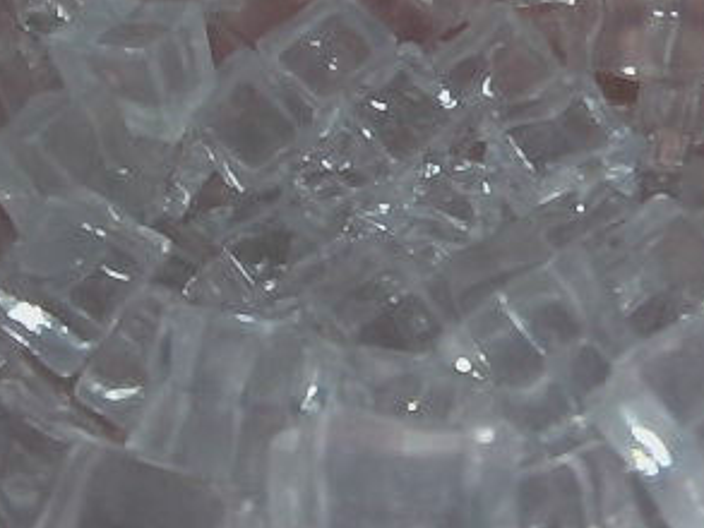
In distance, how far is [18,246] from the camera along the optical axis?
180 millimetres

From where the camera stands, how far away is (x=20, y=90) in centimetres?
21.2

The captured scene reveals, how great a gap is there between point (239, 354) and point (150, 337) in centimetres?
1.9

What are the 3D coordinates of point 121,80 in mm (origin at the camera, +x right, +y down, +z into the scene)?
(-43, -34, 206)

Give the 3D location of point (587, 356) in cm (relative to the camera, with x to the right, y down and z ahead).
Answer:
(3.5, 1.4, 17.0)

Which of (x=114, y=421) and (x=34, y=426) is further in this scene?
(x=114, y=421)

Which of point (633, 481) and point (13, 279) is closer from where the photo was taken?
point (633, 481)

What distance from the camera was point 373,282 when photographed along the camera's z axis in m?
0.20

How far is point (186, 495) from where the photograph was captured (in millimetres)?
141

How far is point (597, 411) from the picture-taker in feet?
0.47

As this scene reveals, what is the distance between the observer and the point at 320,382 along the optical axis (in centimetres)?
16.3

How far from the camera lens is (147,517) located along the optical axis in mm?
139

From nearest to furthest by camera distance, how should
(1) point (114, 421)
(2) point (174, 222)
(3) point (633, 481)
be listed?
1. (3) point (633, 481)
2. (1) point (114, 421)
3. (2) point (174, 222)

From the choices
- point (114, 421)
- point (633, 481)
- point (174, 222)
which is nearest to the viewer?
point (633, 481)

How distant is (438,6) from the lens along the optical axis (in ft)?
0.79

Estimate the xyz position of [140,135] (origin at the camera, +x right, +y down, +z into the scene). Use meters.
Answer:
(-0.040, -0.024, 0.209)

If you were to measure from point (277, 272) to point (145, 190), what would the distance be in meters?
0.03

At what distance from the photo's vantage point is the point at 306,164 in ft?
0.71

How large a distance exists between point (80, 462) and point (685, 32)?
14.3cm

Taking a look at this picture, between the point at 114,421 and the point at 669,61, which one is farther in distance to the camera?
the point at 669,61

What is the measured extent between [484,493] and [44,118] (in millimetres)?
109

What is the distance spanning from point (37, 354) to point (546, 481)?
0.262ft

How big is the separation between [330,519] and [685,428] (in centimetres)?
4.5
